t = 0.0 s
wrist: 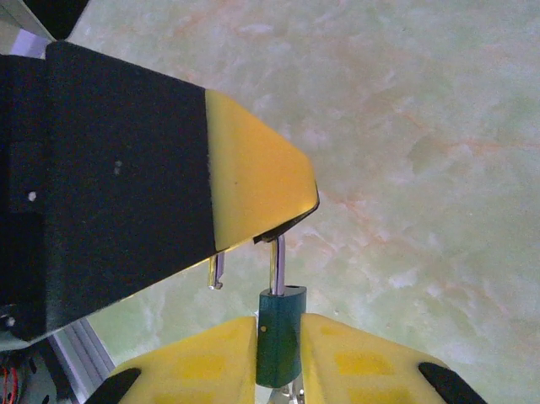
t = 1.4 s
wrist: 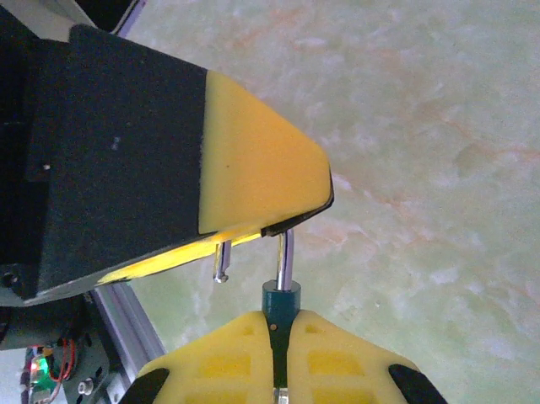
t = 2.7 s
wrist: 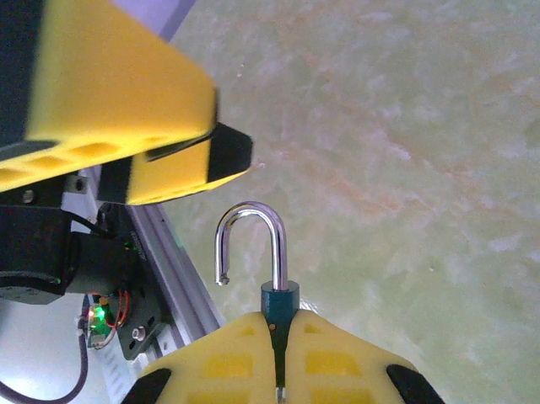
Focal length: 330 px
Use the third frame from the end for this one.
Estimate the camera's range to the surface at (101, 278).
6.2 cm
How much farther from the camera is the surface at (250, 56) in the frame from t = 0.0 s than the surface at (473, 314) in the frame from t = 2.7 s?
6.4 cm
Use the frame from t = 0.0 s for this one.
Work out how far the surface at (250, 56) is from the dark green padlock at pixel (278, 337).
20.8 cm
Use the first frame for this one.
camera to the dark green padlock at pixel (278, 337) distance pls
8.7 cm
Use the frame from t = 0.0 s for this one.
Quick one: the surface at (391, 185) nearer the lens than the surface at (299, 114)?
yep
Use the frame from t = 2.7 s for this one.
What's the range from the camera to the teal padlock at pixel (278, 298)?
8.6 cm
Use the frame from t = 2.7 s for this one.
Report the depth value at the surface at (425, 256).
19.6 cm
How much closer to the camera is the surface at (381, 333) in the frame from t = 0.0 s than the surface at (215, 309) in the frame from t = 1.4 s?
8.5 cm
